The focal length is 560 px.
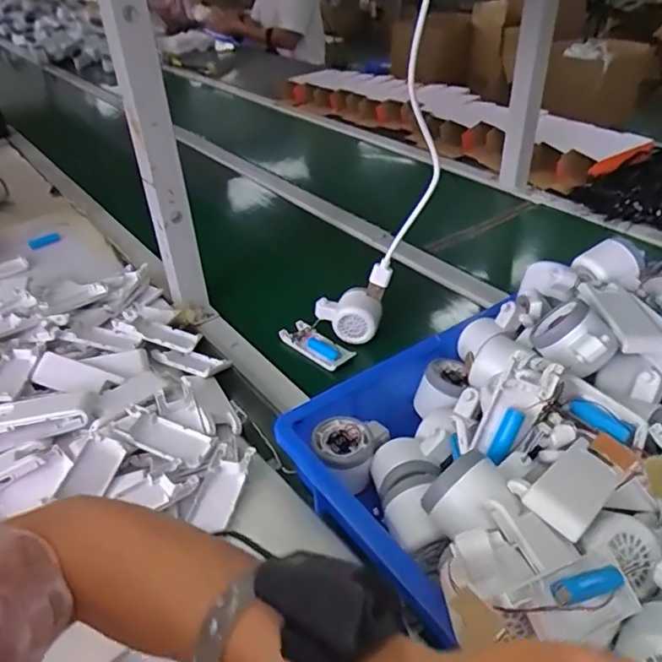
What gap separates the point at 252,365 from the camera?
71.3cm

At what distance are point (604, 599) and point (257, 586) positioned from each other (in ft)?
0.687

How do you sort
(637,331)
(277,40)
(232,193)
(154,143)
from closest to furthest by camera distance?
(637,331) → (154,143) → (232,193) → (277,40)

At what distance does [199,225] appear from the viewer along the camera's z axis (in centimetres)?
138.9

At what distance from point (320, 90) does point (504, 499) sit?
5.002 feet

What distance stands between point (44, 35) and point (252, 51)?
2.959 ft

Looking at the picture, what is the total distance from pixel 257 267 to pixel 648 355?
1.019 metres

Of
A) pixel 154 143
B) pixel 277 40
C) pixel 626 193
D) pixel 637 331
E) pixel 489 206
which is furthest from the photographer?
pixel 277 40

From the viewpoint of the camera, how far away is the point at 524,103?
41.14 inches

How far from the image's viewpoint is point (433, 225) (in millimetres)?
1167

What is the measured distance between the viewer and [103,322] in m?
0.725

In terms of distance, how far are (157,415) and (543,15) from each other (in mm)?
931

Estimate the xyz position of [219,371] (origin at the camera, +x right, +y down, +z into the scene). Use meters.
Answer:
(-0.130, 0.047, 0.651)

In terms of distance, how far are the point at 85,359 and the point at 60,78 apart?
1.808 m

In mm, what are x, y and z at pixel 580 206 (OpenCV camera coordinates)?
(447, -223, 1005)

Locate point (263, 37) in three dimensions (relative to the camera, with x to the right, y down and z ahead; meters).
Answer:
(-0.306, -1.336, 2.558)

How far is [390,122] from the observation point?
57.61 inches

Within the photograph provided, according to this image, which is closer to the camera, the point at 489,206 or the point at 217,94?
the point at 489,206

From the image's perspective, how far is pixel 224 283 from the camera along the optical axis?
137.8 cm

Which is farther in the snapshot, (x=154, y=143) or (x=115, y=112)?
(x=115, y=112)

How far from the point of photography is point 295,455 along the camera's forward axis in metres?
0.491

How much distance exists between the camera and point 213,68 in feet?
8.047
